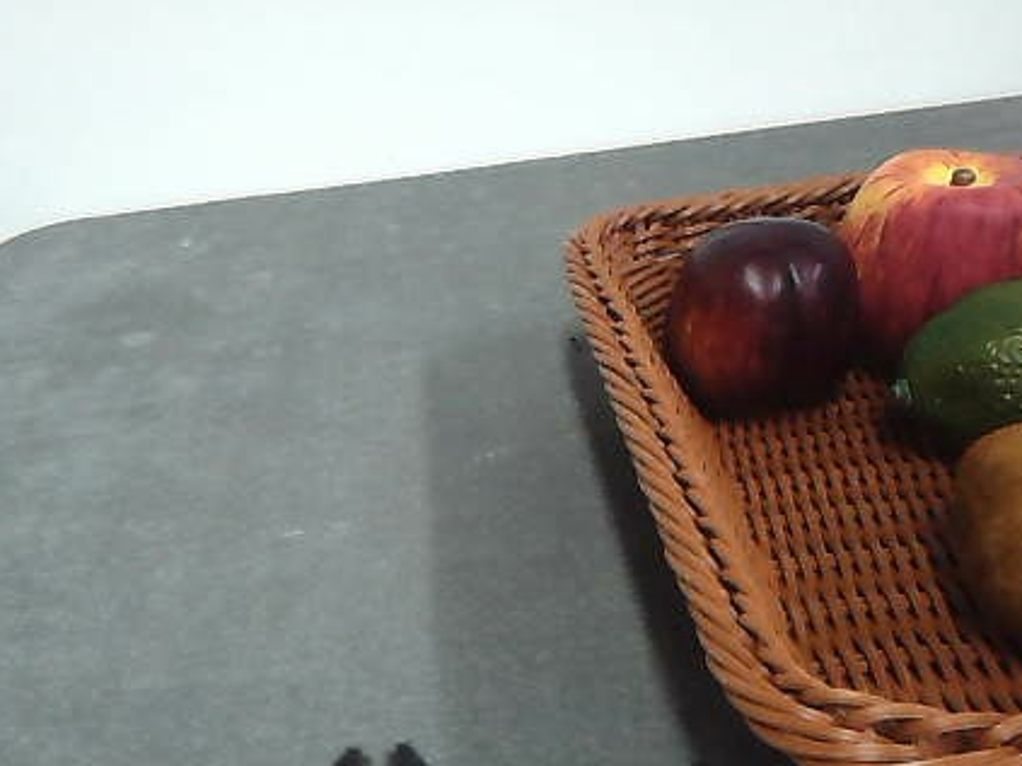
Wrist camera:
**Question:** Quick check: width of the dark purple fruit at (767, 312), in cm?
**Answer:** 5.9

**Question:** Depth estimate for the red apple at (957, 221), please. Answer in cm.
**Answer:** 34.1

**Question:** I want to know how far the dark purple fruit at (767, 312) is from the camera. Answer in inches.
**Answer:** 13.6

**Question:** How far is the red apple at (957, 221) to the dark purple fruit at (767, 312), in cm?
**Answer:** 6.3

